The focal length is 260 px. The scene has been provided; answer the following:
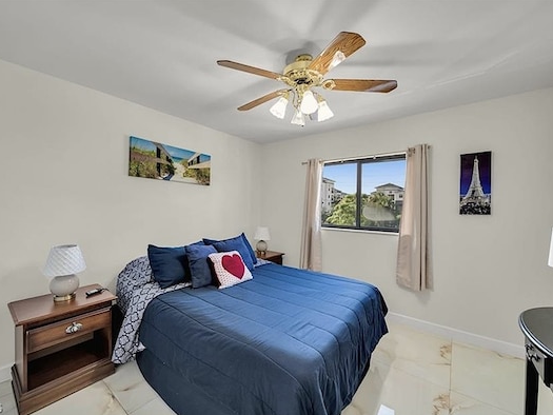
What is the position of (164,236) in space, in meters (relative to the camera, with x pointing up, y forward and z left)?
(-0.35, 3.04, 1.34)

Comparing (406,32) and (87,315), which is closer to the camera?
(406,32)

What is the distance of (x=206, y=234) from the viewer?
11.5 feet

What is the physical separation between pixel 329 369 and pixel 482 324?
2.24 metres

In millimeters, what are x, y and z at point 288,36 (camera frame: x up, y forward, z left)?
(1081, 1625, -71)

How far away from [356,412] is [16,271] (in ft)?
9.10

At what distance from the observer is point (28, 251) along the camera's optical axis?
207cm

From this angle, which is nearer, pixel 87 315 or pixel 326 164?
pixel 87 315

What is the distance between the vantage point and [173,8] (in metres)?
1.43

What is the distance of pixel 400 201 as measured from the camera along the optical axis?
10.4 ft

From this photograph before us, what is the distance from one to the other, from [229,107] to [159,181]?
3.84 ft

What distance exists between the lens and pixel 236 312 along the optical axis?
5.92 feet

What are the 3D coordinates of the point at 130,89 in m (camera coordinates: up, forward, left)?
(1.12, 2.40, 1.39)

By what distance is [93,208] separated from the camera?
8.00ft

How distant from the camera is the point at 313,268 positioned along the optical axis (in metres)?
3.67

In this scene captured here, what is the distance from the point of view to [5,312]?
1.97 metres

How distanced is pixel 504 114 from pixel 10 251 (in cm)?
451

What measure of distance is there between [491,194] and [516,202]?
0.20 metres

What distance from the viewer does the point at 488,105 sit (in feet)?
8.54

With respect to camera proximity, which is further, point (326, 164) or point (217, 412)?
point (326, 164)

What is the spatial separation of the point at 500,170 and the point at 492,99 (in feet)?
2.31

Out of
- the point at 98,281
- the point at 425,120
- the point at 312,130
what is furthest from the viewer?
the point at 312,130

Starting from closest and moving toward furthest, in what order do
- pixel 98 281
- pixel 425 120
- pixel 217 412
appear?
1. pixel 217 412
2. pixel 98 281
3. pixel 425 120
